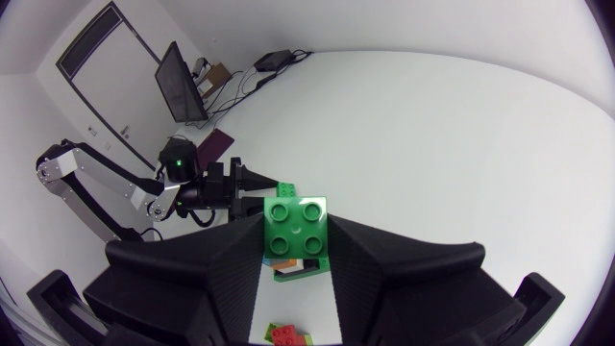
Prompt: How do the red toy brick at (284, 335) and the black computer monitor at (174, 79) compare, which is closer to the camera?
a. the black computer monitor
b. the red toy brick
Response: b

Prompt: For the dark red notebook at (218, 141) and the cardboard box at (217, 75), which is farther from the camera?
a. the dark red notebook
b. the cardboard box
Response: b

